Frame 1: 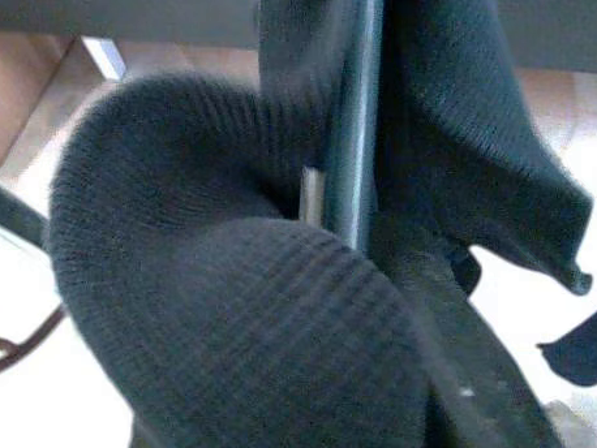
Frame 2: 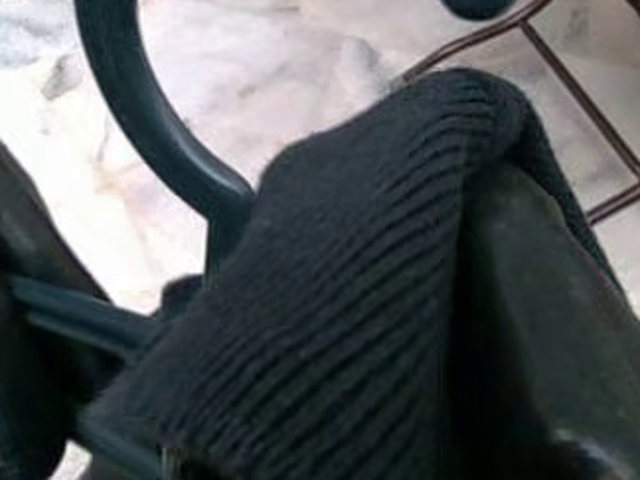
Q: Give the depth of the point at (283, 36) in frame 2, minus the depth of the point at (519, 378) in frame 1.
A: 1259 millimeters
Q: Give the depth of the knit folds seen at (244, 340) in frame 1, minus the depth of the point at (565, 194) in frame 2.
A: -31 millimeters
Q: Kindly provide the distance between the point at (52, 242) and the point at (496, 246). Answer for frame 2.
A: 98 millimeters
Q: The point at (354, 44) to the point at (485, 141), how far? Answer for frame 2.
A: 1288 millimeters
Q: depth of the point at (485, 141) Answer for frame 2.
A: 76 millimeters
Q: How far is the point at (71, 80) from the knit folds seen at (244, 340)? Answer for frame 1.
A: 1160 millimeters
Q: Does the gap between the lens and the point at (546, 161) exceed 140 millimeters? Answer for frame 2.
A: No
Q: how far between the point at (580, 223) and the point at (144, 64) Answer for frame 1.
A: 1101 millimeters
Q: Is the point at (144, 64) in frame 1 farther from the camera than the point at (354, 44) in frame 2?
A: No
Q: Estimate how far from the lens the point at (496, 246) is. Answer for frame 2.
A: 67 millimeters
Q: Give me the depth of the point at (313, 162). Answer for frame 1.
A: 72 millimeters
